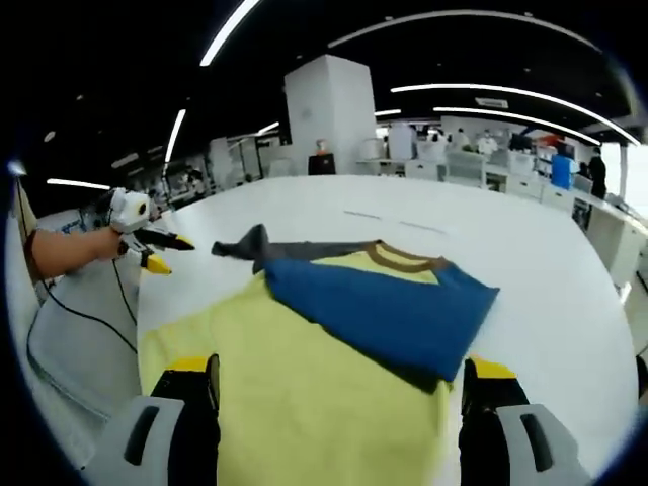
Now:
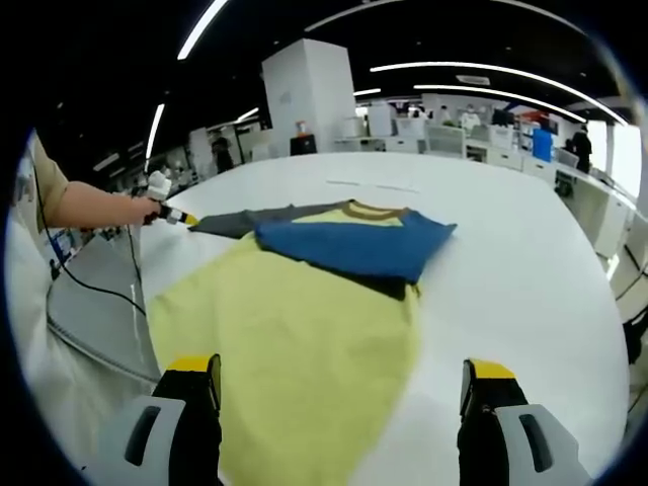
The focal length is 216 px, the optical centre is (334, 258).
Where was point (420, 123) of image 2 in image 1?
[440, 147]
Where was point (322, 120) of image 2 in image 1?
[342, 139]
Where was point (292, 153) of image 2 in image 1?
[309, 172]
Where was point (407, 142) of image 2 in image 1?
[427, 166]
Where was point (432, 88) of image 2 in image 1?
[452, 111]
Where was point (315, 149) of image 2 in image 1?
[334, 169]
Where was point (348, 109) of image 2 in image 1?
[369, 130]
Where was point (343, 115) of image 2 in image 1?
[363, 136]
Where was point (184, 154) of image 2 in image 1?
[204, 162]
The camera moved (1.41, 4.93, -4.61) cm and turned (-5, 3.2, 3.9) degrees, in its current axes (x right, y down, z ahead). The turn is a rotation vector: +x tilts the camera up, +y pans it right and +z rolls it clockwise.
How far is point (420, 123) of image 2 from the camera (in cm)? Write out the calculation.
Match in image 1: (440, 147)
Lens distortion: too large to triangulate
Estimated depth ≈ 189.8 cm
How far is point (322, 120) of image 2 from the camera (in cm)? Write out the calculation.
Match in image 1: (342, 139)
Lens distortion: too large to triangulate
Estimated depth ≈ 270.1 cm
